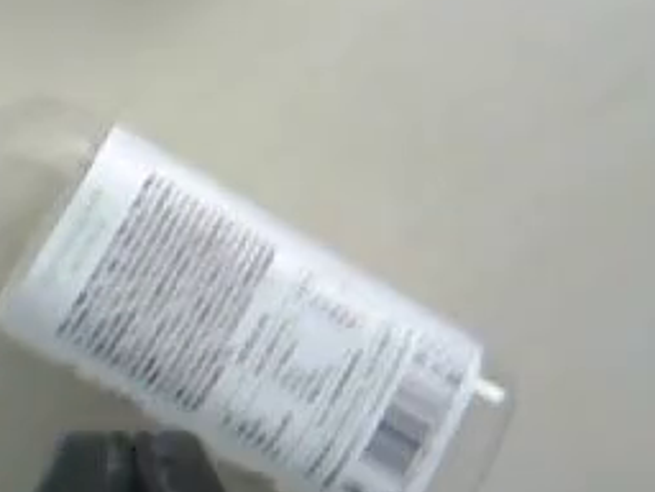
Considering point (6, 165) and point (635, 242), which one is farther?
point (635, 242)

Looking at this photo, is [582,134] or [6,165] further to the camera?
[582,134]

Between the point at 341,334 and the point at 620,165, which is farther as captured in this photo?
the point at 620,165

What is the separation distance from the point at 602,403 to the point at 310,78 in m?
0.13

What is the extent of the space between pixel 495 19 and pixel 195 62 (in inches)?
3.75

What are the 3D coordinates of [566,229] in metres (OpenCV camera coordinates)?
(0.072, -0.005, 0.403)

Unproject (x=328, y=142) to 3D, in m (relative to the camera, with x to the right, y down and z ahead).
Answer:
(0.000, -0.031, 0.381)

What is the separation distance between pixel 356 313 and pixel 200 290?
4.1 centimetres

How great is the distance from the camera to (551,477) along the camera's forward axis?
1.306ft

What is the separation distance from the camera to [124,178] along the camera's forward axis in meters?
0.30

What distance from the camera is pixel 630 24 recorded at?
1.351ft

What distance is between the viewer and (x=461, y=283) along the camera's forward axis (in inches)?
15.42

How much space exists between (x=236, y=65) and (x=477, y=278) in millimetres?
97

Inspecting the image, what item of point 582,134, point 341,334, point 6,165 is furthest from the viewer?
point 582,134

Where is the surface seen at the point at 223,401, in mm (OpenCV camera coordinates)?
(-25, 38, 308)

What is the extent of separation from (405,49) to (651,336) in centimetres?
11.6

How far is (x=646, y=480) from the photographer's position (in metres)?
0.41

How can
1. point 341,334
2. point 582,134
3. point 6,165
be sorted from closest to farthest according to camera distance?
point 341,334
point 6,165
point 582,134

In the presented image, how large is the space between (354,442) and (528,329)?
10.0 cm

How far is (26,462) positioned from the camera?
0.35m

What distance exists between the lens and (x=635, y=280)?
40.9 cm

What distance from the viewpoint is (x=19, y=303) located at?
0.30 meters

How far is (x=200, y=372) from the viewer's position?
12.03 inches
